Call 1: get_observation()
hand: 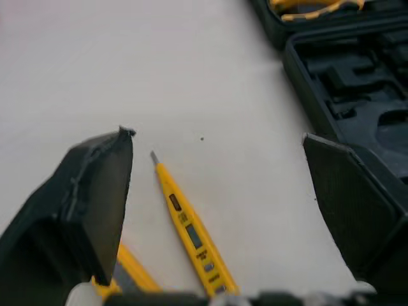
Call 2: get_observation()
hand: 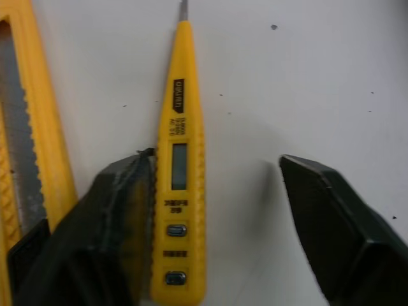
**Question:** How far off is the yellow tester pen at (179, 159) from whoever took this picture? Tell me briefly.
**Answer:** It's roughly 9.3 cm from the lens.

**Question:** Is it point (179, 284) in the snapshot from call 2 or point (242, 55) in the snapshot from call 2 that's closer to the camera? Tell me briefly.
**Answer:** It looks like point (179, 284) in the snapshot from call 2 is nearer.

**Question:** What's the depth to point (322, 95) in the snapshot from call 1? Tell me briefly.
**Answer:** About 23.0 cm.

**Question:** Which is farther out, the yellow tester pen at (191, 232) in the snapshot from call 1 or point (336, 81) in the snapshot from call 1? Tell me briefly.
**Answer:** It's point (336, 81) in the snapshot from call 1.

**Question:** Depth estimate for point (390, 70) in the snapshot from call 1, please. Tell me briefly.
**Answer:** Maybe 24.3 cm.

